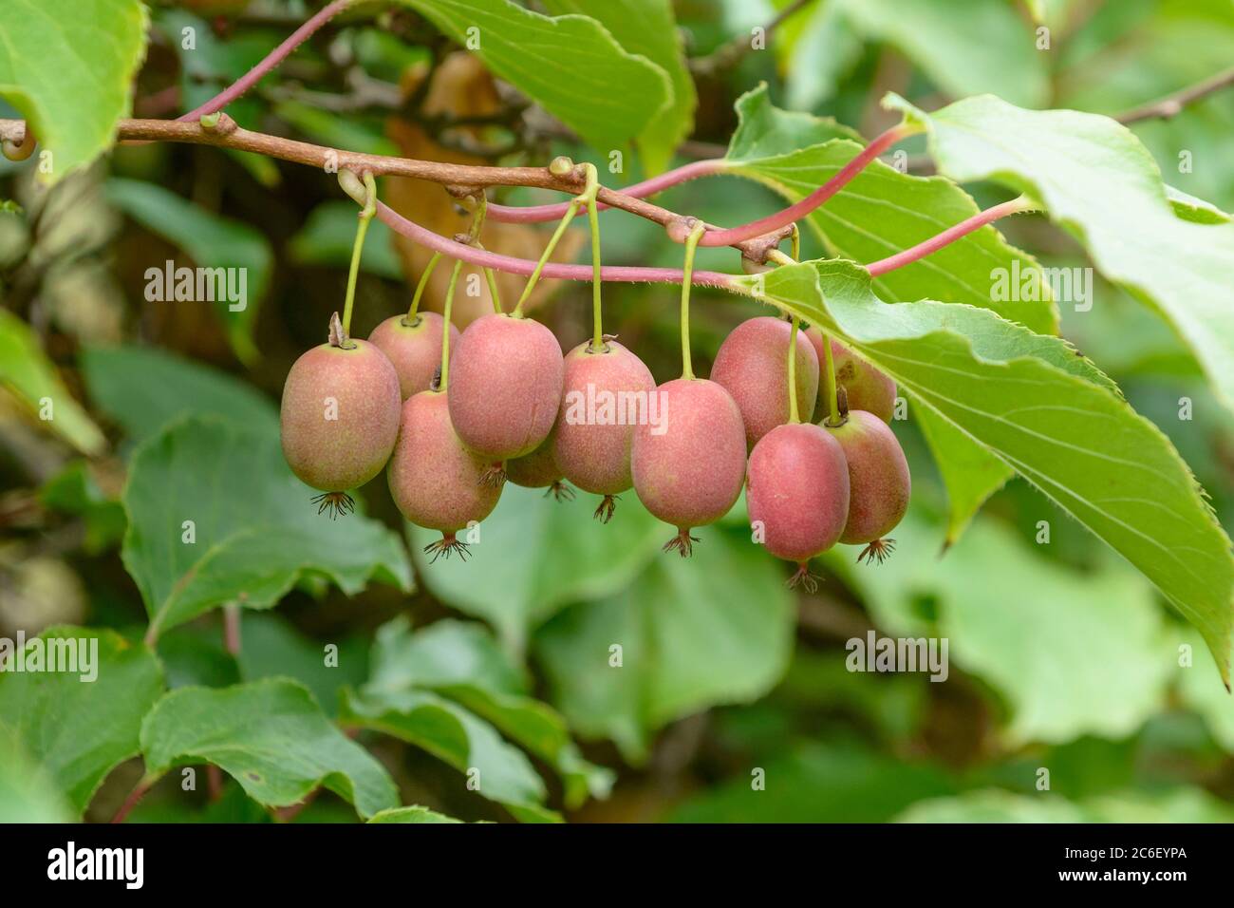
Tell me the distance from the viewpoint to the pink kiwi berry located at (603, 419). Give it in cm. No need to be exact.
29
